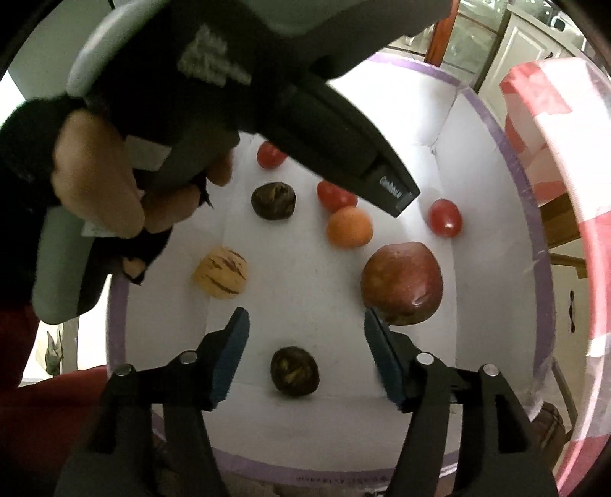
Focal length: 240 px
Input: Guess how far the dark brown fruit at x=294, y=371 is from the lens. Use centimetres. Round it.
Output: 15 centimetres
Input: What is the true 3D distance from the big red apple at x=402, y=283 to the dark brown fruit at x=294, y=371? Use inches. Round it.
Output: 4 inches
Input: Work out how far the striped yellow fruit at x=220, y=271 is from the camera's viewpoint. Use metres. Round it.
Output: 0.17 metres
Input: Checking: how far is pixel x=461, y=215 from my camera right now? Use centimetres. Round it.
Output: 19 centimetres
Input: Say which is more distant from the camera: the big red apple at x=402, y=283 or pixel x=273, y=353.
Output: Pixel x=273, y=353
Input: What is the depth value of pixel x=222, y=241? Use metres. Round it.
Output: 0.21 metres
